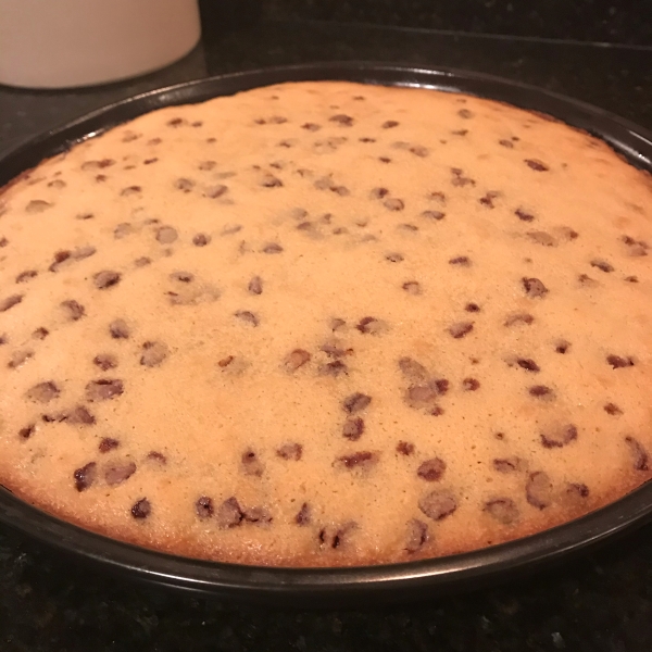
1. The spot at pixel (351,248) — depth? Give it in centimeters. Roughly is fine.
46 cm
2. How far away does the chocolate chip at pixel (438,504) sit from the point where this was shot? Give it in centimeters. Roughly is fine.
36 cm
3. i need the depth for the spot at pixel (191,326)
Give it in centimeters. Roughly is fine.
42 cm
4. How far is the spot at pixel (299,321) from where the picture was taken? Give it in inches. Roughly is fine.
17 in
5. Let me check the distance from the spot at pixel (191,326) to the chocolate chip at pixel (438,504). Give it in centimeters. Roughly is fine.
13 cm
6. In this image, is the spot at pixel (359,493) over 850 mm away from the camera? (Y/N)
N
